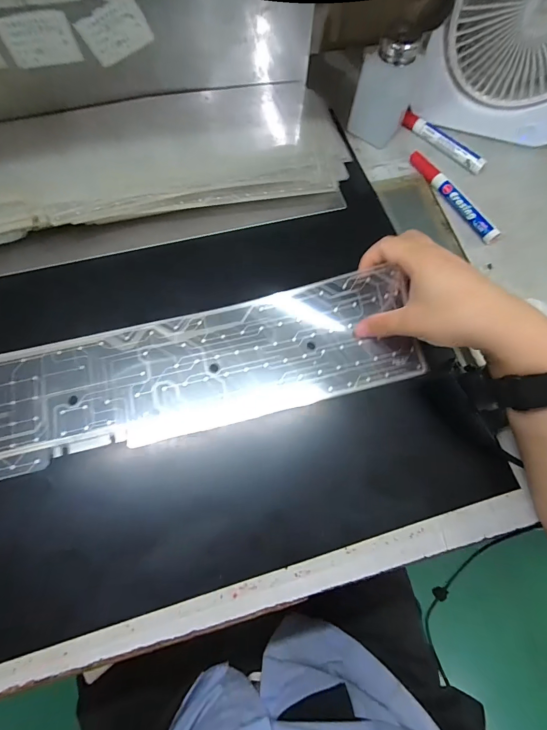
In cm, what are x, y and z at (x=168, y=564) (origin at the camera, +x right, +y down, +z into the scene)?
(-8.1, 15.4, 27.3)

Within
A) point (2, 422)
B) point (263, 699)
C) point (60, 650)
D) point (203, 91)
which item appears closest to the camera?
point (60, 650)

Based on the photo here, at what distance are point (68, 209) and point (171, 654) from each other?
1.670ft

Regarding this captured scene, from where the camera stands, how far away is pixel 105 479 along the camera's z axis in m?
0.291

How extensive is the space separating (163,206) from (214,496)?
287mm

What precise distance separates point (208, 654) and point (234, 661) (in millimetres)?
32

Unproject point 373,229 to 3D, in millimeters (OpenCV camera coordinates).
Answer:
(111, -151, 385)

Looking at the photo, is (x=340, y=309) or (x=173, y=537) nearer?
(x=173, y=537)

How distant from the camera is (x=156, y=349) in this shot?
0.326 m

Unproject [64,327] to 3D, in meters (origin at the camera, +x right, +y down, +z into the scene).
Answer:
(-0.223, -0.040, 0.375)

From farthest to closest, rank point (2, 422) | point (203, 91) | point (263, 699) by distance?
point (203, 91) → point (263, 699) → point (2, 422)

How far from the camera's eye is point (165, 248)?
1.241 ft

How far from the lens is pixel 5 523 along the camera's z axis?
0.916 ft

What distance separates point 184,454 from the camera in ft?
0.972

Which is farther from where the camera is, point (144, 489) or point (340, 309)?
point (340, 309)

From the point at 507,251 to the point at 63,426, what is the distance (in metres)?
0.481

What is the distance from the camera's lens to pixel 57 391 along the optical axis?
12.29 inches

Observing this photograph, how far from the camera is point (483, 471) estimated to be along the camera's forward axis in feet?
0.995

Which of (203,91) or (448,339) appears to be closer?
(448,339)

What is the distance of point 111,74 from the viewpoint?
366 mm

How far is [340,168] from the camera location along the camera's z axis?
38.7cm

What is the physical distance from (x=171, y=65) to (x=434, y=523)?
0.515m

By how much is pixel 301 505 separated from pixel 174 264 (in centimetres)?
28.0
